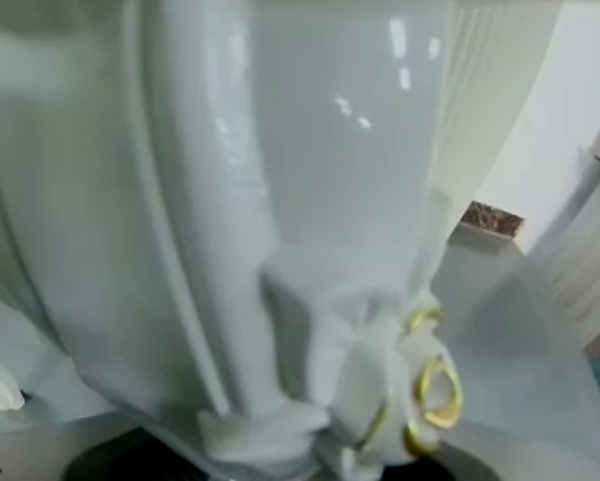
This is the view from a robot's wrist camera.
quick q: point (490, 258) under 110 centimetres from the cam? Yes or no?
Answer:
Yes.
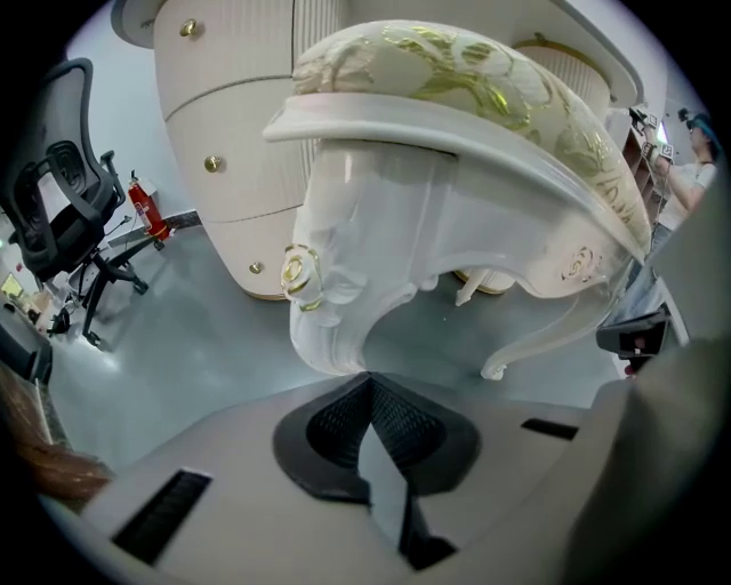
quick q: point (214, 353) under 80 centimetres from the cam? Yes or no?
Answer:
Yes.
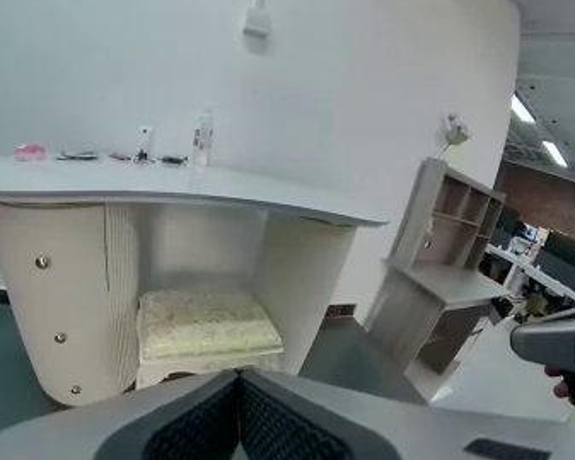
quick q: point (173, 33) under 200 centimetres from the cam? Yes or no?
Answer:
Yes.
